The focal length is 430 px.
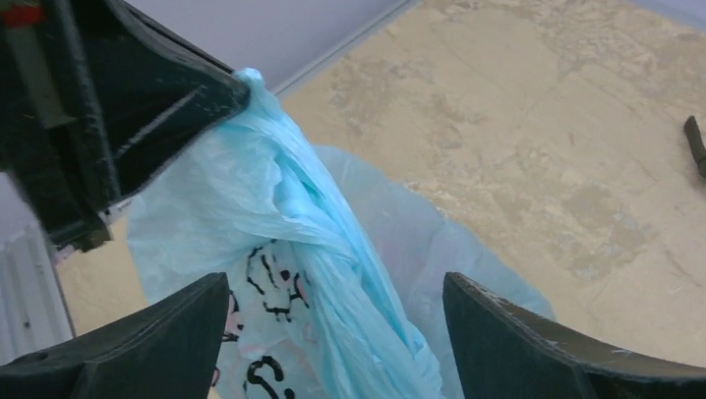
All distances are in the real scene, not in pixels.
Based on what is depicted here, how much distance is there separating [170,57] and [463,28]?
46.3 centimetres

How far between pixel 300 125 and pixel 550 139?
0.27 metres

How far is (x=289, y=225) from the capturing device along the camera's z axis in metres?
0.17

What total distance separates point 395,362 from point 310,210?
6.9 cm

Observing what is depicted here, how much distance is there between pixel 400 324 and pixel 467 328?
0.06 meters

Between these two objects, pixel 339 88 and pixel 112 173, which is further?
pixel 339 88

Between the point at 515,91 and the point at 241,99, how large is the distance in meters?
0.36

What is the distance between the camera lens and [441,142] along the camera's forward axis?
1.478 ft

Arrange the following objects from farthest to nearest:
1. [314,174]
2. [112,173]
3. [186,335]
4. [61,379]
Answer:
[314,174], [112,173], [186,335], [61,379]

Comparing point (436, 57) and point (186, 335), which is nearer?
point (186, 335)

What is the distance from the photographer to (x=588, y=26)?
488mm

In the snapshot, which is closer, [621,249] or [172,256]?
[172,256]

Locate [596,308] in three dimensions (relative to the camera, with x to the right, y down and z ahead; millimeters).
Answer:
(192, 86, 338)

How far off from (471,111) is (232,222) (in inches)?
13.45

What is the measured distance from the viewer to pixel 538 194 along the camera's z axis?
0.40 m

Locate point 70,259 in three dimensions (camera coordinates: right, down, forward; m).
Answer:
(-0.333, 0.071, 0.487)

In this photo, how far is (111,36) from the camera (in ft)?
0.40

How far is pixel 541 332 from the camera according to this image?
89 millimetres

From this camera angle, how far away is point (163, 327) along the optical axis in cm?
9.1

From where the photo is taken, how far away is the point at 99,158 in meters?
0.14

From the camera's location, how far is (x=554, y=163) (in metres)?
0.41

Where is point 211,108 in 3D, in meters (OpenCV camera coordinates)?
(-0.060, -0.039, 0.181)

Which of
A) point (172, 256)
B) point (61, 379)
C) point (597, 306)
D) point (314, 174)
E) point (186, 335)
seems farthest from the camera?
point (597, 306)
